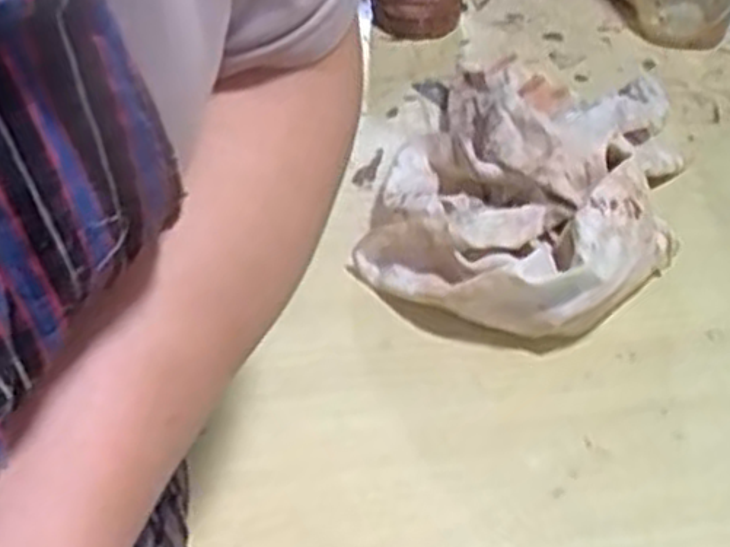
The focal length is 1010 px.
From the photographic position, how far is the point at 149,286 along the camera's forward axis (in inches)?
11.31

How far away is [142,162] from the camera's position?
235mm

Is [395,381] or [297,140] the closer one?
[297,140]

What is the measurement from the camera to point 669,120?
0.64 meters

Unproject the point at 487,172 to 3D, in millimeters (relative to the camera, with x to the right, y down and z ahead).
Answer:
(64, -53, 530)

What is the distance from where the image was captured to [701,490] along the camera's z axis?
43.4 cm

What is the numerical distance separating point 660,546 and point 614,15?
0.44m

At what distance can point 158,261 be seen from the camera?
0.949 ft

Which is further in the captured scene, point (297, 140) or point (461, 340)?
point (461, 340)

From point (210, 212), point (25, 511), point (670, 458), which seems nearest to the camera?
point (25, 511)

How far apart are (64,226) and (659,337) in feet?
1.16

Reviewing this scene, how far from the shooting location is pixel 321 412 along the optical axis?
470mm

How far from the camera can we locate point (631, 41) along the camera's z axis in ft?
2.32

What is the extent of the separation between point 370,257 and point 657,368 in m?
0.15

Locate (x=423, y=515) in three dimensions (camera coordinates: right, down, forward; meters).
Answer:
(0.025, 0.102, 0.427)

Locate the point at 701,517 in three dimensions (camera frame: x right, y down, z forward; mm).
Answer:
(145, 105, 425)

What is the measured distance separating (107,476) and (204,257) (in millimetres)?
67

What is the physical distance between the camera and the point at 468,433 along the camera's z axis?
45.9 cm

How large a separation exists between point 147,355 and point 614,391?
263 millimetres

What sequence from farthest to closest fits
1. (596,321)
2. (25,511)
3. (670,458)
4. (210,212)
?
1. (596,321)
2. (670,458)
3. (210,212)
4. (25,511)

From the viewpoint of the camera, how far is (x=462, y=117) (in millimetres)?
593

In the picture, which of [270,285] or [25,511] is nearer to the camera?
[25,511]
